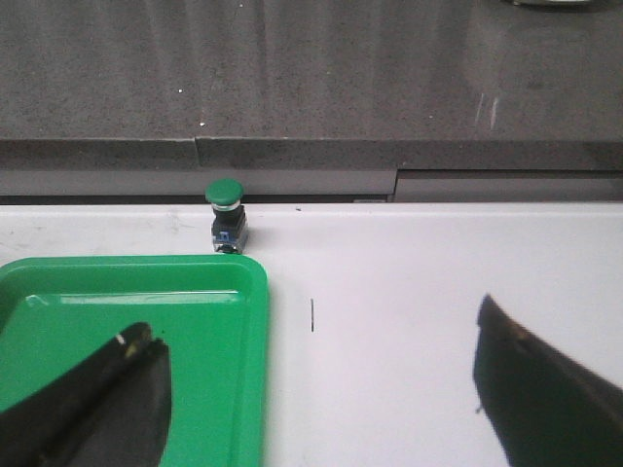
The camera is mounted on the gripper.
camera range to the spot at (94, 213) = 0.566 meters
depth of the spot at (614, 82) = 0.631 meters
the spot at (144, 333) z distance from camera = 0.104 meters
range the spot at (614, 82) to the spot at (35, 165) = 0.718 meters
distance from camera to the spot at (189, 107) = 0.565 meters
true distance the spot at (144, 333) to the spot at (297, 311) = 0.362 meters
